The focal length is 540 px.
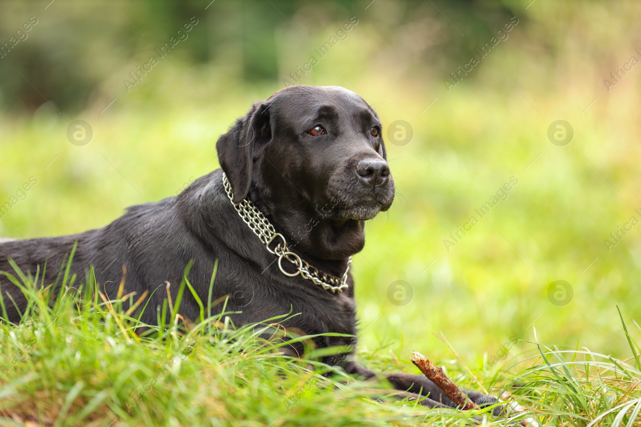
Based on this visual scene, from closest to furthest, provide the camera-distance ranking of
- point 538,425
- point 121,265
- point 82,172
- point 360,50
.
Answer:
point 538,425, point 121,265, point 82,172, point 360,50

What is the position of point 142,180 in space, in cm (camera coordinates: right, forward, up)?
(-249, 755, 46)

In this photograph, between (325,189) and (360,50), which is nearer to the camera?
(325,189)

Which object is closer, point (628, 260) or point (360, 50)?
point (628, 260)

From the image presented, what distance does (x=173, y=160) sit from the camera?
25.9 ft

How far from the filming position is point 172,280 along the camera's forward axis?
2.67m

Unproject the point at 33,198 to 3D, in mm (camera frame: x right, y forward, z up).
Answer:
(-3736, 7023, 193)

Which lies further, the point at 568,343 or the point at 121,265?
the point at 568,343

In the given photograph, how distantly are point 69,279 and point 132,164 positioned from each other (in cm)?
516

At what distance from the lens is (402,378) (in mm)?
2926

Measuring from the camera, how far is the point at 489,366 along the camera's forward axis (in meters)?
3.22

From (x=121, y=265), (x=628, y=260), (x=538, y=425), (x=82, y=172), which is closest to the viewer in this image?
(x=538, y=425)

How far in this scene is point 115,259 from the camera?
2.81 metres

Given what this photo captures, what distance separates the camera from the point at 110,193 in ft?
23.9

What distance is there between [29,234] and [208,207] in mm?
4717

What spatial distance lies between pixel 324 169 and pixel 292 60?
302 inches

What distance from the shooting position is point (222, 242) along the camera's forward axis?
273 centimetres

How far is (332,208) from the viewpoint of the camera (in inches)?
114

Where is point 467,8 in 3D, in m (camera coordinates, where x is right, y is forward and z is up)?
(5.57, 20.50, 7.80)

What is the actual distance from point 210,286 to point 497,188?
20.3 feet

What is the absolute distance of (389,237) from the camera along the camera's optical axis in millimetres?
6848

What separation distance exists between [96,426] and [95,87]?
52.5 feet

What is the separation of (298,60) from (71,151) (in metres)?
4.26
